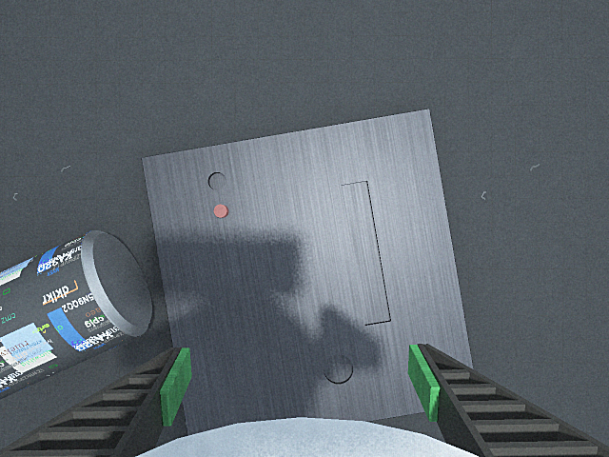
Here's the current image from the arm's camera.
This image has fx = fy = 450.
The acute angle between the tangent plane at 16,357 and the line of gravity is 62°.
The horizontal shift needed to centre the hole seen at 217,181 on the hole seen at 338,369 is 6 inches.
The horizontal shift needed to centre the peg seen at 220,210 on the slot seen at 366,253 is 4 inches.
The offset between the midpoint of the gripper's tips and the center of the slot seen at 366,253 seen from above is 2 inches.
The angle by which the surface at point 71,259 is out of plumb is 54°.
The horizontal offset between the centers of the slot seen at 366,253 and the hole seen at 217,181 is 5 inches.
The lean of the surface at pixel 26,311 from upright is 83°.
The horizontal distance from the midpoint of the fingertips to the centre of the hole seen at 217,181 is 4 inches.
